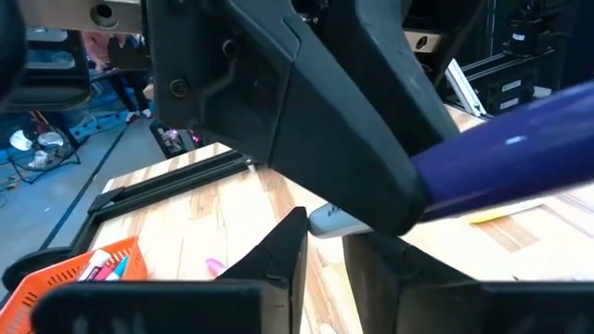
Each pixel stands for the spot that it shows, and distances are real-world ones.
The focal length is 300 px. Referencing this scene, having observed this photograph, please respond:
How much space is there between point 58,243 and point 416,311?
2.818m

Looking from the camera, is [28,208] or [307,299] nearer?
[307,299]

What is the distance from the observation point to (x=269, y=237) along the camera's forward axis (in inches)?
3.15

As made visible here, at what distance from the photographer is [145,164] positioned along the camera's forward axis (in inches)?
114.79

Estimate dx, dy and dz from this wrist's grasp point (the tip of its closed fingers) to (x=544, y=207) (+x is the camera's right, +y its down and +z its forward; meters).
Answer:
(0.270, 0.024, 0.230)

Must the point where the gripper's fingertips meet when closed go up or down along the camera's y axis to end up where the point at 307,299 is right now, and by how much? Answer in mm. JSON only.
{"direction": "down", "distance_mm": 120}

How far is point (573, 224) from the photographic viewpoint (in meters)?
0.313

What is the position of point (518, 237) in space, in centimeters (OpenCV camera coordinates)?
(23.4, 7.2, 31.7)

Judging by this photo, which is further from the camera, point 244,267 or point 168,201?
point 168,201

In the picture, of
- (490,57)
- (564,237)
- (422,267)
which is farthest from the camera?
(490,57)

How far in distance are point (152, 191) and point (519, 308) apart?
2.105ft

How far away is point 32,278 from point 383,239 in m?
0.501

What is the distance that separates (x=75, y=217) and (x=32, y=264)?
97.70 inches

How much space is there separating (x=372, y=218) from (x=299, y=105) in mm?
27

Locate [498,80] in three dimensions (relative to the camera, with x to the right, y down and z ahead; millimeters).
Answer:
(424, -190, 631)

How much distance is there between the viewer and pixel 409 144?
0.064 meters

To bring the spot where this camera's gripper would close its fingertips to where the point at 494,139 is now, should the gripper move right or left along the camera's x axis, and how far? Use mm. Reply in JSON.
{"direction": "right", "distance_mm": 18}

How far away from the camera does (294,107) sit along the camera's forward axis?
0.062 m

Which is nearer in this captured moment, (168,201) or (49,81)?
(49,81)

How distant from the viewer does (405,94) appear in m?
0.063

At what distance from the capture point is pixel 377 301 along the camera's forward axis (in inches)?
2.87

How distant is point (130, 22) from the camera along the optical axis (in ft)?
0.247

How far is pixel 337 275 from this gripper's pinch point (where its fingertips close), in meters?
0.252

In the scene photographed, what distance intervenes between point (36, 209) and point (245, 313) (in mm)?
3676

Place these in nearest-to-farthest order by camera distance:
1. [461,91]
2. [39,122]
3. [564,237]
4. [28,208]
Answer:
[564,237] < [461,91] < [28,208] < [39,122]

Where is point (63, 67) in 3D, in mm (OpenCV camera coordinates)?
(-69, -30, 87)

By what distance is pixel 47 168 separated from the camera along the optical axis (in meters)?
3.516
